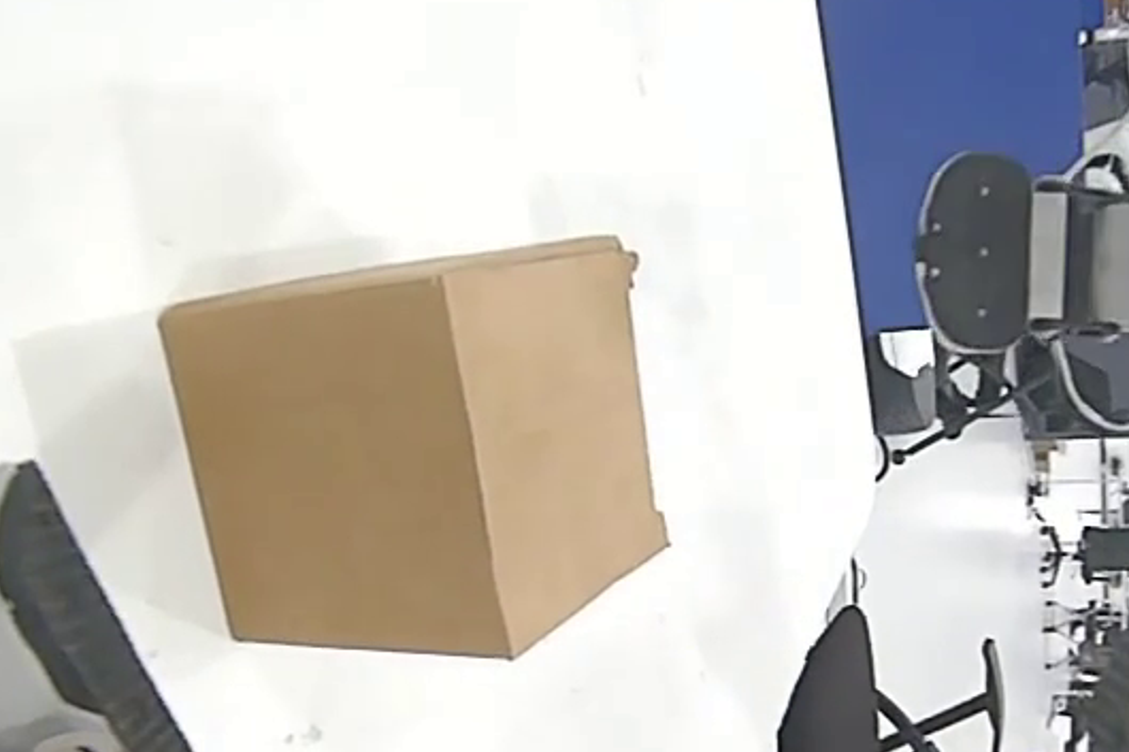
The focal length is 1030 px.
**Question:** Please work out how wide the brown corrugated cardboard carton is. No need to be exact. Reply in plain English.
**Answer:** Close to 107 millimetres.

